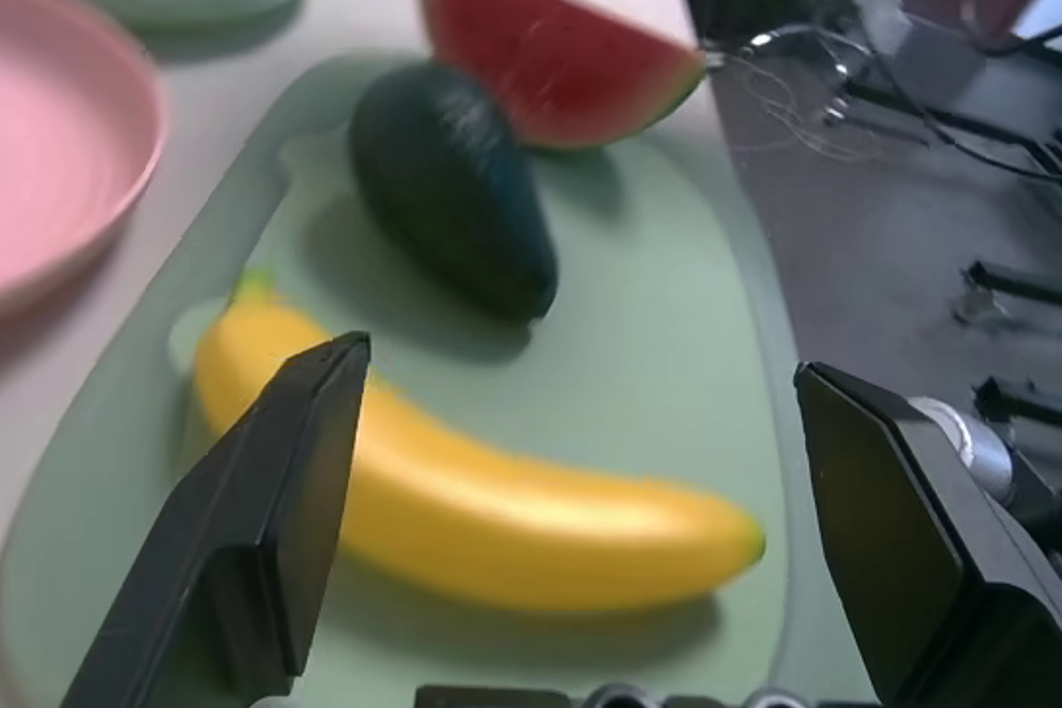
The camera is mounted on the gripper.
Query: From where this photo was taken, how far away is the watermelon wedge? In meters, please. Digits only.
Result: 0.320
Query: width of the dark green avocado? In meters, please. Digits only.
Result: 0.050
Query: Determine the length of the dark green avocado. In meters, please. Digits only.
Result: 0.092
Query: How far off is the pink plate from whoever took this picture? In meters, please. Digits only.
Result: 0.269
